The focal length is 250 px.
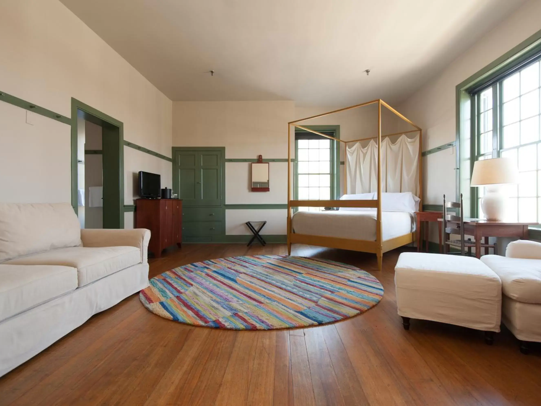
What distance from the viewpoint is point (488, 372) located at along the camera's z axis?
4.14 feet

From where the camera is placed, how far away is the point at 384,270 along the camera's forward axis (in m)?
3.17

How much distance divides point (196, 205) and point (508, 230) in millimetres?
5079

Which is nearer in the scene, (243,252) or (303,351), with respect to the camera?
(303,351)

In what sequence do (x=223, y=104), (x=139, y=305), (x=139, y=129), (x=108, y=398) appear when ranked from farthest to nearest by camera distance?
1. (x=223, y=104)
2. (x=139, y=129)
3. (x=139, y=305)
4. (x=108, y=398)

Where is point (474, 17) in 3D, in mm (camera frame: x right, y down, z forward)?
(2378, -2162, 2802)

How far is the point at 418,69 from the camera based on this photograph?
3994 mm

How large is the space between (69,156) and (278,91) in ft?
11.9

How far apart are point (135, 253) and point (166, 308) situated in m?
0.64

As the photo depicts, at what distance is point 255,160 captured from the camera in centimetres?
545

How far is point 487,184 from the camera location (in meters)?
2.59

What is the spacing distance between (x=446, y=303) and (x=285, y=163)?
4.19 metres

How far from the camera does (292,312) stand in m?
2.00

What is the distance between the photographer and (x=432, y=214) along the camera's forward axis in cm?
382

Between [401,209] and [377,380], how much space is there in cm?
363

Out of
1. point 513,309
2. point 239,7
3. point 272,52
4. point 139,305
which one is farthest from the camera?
point 272,52

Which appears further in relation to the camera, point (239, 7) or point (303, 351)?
point (239, 7)

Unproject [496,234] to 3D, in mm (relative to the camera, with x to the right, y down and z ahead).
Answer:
(2376, 333, 2516)

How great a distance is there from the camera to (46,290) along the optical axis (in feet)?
5.11

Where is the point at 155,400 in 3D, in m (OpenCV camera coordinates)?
(-0.52, 0.89, 1.14)

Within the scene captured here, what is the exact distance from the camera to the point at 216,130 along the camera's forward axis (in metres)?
5.48

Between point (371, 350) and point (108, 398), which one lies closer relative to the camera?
point (108, 398)

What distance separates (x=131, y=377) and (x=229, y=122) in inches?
195
